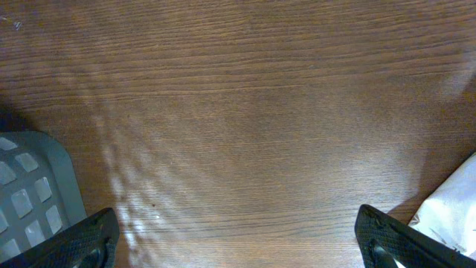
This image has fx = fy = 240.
Query: How far forward must the end effector still travel before its fingertips draw even with the grey basket located at (42,207)?
a. 0.098 metres
b. 0.052 metres
c. 0.014 metres
d. 0.027 metres
Result: a
Query: Should you shift left or right to be lined up with the grey basket located at (42,207)?
a. left
b. right
Result: a
